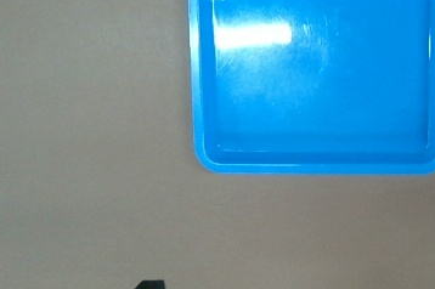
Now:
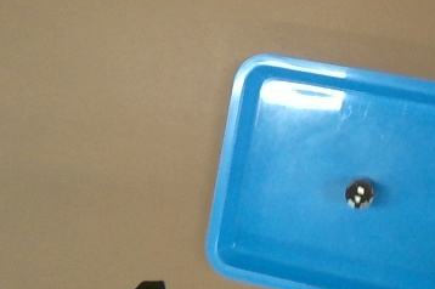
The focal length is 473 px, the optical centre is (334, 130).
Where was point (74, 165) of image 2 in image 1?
[56, 107]
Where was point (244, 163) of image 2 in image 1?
[213, 71]
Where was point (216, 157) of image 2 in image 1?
[187, 72]
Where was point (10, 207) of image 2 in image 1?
[5, 158]
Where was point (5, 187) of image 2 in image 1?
out of view
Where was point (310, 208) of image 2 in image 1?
[280, 99]
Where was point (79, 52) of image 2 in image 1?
[34, 1]
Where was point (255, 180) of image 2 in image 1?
[226, 85]
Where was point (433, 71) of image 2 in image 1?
out of view
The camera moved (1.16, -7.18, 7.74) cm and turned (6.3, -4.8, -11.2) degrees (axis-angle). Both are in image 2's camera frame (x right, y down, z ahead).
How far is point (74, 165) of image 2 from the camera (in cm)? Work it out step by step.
Match in image 1: (56, 107)
Lens distortion: small
Corrected for the turn = (56, 107) rotated by (-6.3, 4.8, 11.2) degrees = (112, 111)
Parallax in y = 111 - 165 = -54 px
Pixels from centre = 111 - 130 = -19 px
Depth = (focal length · move down - pixels from centre · move ahead) / parallax = (473 · (-7.18) - (-19) · 7.74) / (-54) = (-3396.14 - (-147.06)) / (-54) = -3249.08 / (-54) = 60.2 cm
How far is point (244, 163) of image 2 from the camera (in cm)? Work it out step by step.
Match in image 1: (213, 71)
Lens distortion: small
Corrected for the turn = (213, 71) rotated by (-6.3, 4.8, 11.2) degrees = (264, 106)
Parallax in y = 106 - 163 = -57 px
Pixels from centre = 106 - 130 = -24 px
Depth = (focal length · move down - pixels from centre · move ahead) / parallax = (473 · (-7.18) - (-24) · 7.74) / (-57) = (-3396.14 - (-185.76)) / (-57) = -3210.38 / (-57) = 56.3 cm
